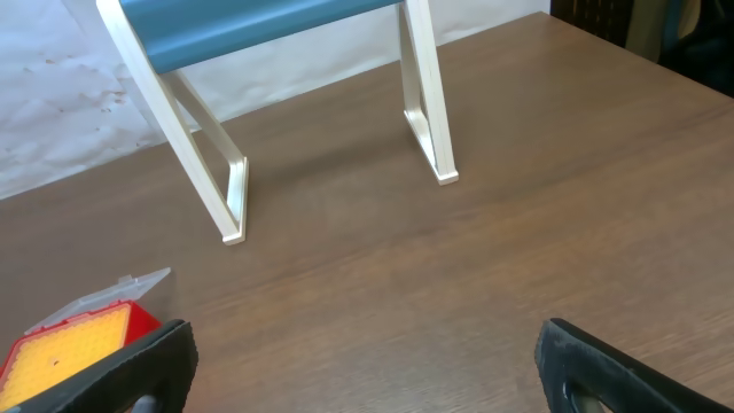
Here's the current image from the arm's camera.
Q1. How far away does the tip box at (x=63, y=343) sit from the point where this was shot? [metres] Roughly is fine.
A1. About 0.36m.

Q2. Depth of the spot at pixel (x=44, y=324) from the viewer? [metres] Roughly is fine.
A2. 0.45m.

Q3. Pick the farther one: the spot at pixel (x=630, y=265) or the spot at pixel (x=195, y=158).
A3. The spot at pixel (x=195, y=158), by depth.

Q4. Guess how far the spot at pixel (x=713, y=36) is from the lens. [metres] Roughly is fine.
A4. About 0.74m from the camera.

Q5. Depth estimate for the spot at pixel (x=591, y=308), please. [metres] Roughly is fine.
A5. Depth: 0.33m.

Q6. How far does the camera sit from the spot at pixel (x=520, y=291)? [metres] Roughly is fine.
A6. The spot at pixel (x=520, y=291) sits about 0.36m away.

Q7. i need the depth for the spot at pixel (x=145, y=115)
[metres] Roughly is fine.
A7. 0.66m from the camera.

